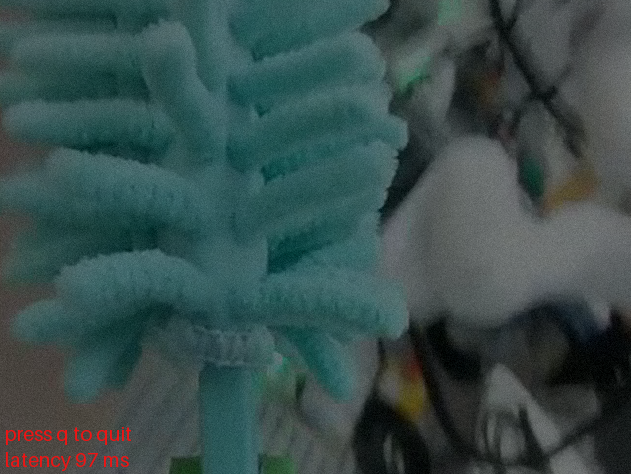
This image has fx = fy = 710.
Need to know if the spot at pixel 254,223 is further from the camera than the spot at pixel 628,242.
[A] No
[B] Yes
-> A
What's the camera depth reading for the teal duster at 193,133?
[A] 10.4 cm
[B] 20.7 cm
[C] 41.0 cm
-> A
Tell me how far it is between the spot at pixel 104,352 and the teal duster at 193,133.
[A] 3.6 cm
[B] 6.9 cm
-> A
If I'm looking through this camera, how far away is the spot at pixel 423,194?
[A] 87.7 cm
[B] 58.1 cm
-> A
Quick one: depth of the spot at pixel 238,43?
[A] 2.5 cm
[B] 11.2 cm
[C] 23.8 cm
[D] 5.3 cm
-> B
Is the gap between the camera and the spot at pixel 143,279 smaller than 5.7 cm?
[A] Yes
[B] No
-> B
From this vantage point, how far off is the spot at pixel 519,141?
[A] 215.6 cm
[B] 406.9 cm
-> A
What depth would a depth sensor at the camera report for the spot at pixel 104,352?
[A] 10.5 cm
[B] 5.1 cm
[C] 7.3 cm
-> A
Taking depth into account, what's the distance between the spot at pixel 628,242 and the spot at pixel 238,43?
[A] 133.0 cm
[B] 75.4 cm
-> B
